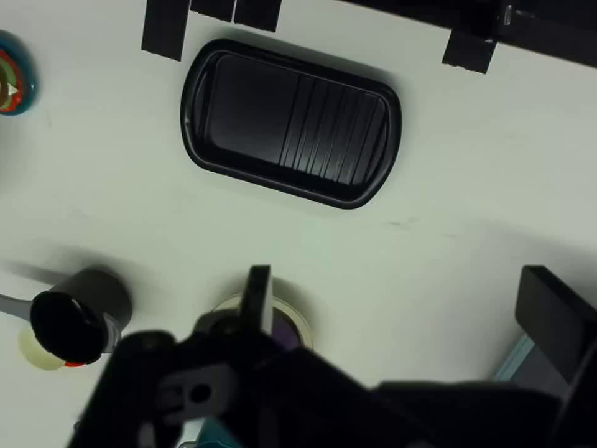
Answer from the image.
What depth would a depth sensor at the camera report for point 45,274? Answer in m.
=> ~0.700 meters
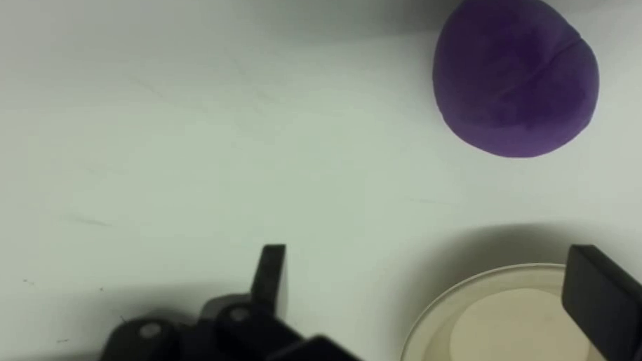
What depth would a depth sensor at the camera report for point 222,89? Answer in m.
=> ~0.313 meters
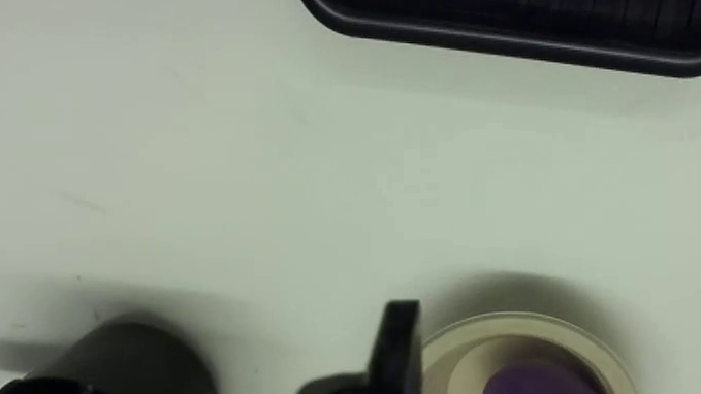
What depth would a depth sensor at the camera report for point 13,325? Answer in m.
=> ~0.554 meters
